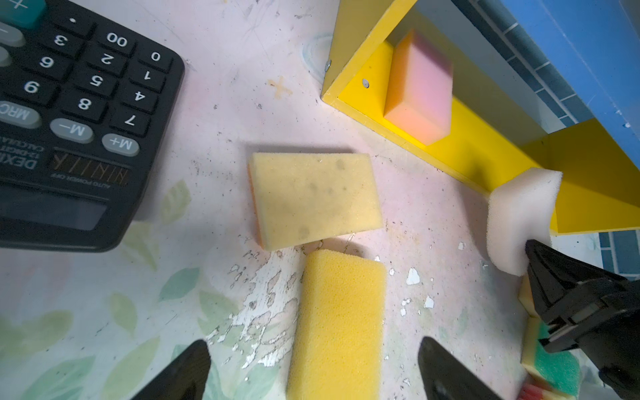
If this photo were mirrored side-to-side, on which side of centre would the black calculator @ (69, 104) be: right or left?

right

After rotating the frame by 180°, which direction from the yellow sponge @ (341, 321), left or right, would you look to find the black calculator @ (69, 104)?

right

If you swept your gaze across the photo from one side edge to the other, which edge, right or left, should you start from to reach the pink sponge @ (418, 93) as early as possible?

right

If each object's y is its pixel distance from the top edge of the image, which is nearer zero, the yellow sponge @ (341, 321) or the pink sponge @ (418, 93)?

the pink sponge

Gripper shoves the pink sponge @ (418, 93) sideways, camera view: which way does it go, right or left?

right

